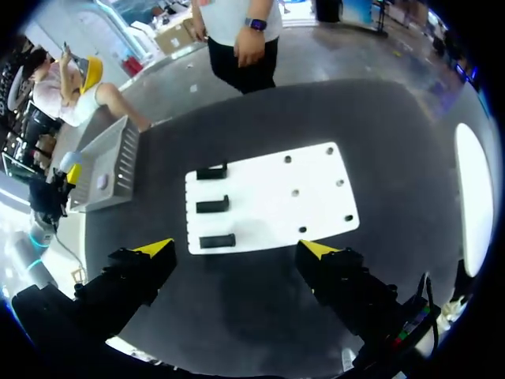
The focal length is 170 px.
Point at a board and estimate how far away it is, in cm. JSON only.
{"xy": [268, 197], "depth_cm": 27.0}
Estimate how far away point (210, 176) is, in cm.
28.7
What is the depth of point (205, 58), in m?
1.816
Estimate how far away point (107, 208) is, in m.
0.371
